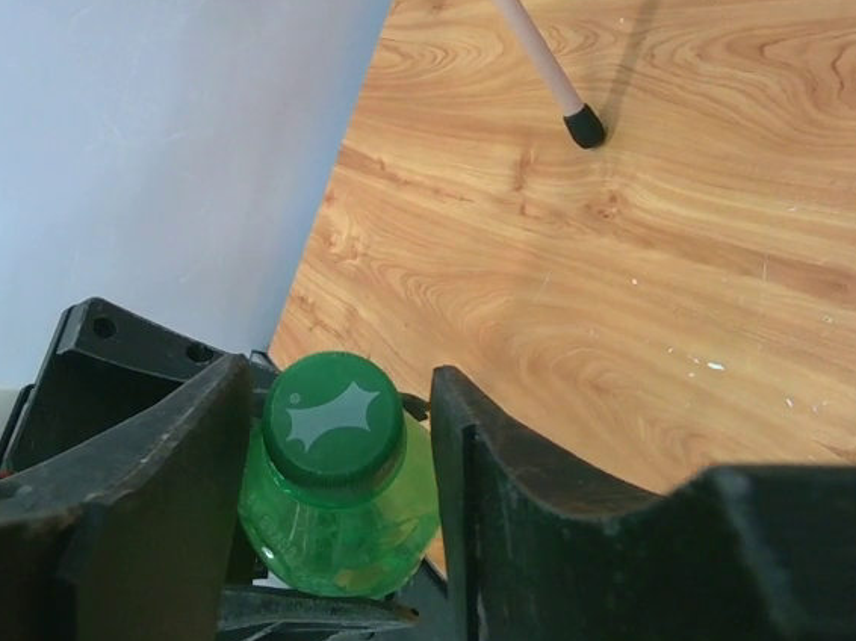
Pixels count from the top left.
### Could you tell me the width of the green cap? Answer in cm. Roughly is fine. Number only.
3

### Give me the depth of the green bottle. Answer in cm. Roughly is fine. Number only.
14

